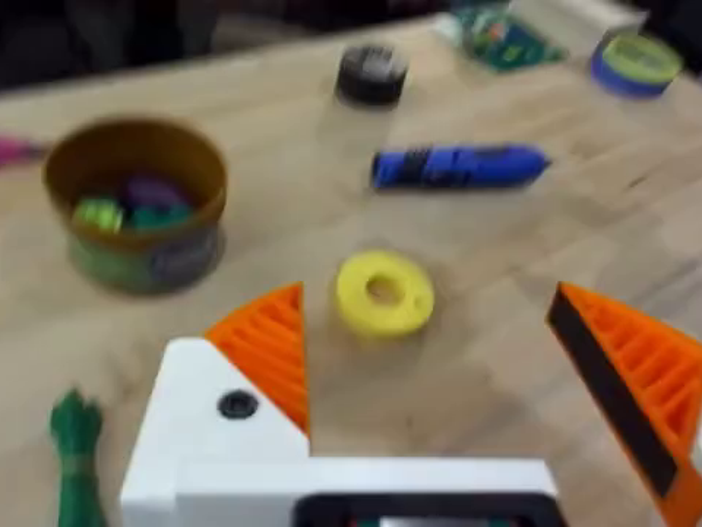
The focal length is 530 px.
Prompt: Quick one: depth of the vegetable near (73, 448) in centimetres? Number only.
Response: 33.0

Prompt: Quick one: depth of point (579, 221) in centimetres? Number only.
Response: 62.7

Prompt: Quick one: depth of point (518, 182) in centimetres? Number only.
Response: 62.3

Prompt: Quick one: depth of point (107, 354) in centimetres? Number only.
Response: 39.6

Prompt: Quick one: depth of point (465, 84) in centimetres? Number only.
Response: 79.5

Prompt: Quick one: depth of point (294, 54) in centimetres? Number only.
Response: 75.7

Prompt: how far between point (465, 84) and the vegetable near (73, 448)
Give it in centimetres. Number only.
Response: 69.3

